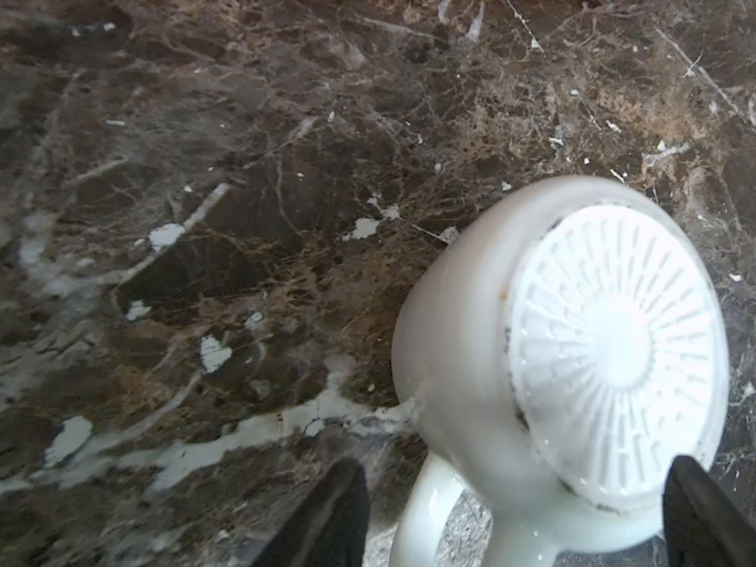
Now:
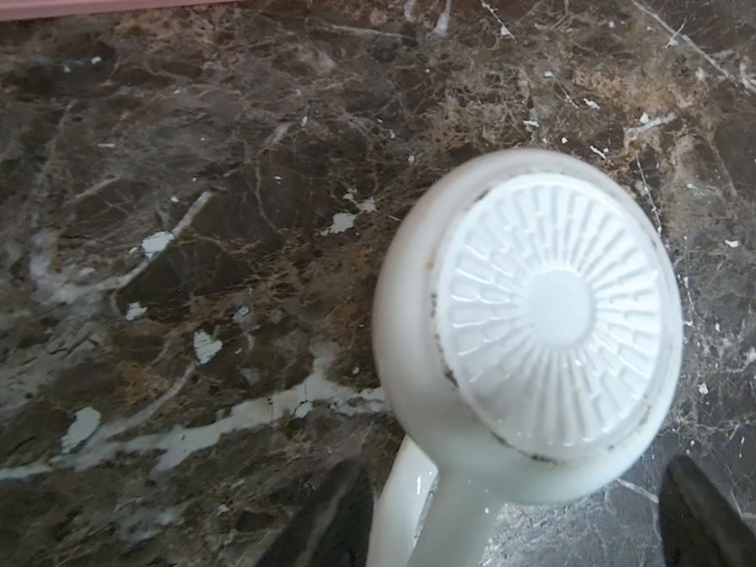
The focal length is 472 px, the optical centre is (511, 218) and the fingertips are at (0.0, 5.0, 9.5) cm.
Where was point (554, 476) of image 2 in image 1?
[616, 526]
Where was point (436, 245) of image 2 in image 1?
[510, 276]
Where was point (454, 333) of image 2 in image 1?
[524, 371]
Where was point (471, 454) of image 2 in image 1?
[535, 501]
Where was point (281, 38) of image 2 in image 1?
[311, 26]
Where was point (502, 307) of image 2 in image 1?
[570, 345]
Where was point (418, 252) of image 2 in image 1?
[488, 280]
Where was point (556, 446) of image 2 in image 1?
[617, 494]
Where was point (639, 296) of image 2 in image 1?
[693, 338]
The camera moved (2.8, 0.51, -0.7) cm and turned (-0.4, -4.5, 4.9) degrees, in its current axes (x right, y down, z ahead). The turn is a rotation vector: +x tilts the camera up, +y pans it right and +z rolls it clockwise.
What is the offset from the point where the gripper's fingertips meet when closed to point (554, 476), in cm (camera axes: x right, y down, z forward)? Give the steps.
Same point in image 1: (616, 526)
Lens distortion: small
With the camera's turn undone = (616, 526) rotated by (0.4, 4.5, -4.9) degrees = (682, 517)
Disparity in x = 682 - 554 = 128 px
Pixels from centre = 682 - 511 = 171 px
Depth = (focal length × move right - pixels from centre × move ahead) / disparity = (472 × 2.8 - 171 × (-0.7)) / 128 = (1321.6 - (-119.7)) / 128 = 1441.3 / 128 = 11.3 cm
Right of the camera ≈ 1.0 cm
Down from the camera ≈ 5.8 cm
From the fingertips = (right, down, depth) - fingertips = (1.0, 5.8, 11.3) - (0.0, 5.0, 9.5) = (1.0, 0.8, 1.8) cm
If I closed now, would that point be between the fingertips? maybe
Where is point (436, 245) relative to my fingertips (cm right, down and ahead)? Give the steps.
Same point in image 1: (510, 276)
Lens distortion: small
With the camera's turn undone = (510, 276) rotated by (0.4, 4.5, -4.9) degrees = (552, 271)
Disparity in x = 552 - 436 = 116 px
Pixels from centre = 552 - 511 = 41 px
Depth = (focal length × move right - pixels from centre × move ahead) / disparity = (472 × 2.8 - 41 × (-0.7)) / 116 = (1321.6 - (-28.7)) / 116 = 1350.3 / 116 = 11.6 cm
Right of the camera = (x - centre x) × depth / focal length = (436 - 511) × 11.6 / 472 = -1.8 cm
Down from the camera = (y - centre y) × depth / focal length = (245 - 218) × 11.6 / 472 = 0.7 cm
From the fingertips = (right, down, depth) - fingertips = (-1.8, 0.7, 11.6) - (0.0, 5.0, 9.5) = (-1.8, -4.3, 2.1) cm
If I closed now, would that point be between the fingertips? no
